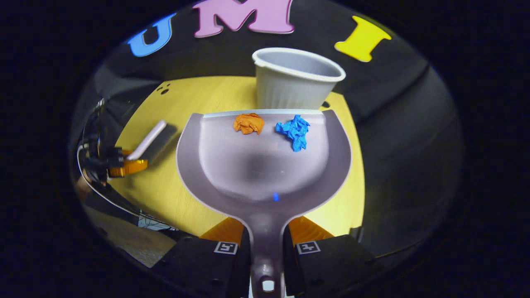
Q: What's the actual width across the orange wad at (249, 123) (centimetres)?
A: 4.5 centimetres
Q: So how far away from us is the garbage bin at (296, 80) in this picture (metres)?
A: 0.198 metres
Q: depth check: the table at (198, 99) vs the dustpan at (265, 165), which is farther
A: The table
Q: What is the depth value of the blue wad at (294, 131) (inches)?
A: 6.9 inches
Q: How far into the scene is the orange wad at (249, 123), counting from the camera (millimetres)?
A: 180 millimetres
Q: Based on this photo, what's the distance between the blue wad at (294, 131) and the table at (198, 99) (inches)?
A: 19.6 inches
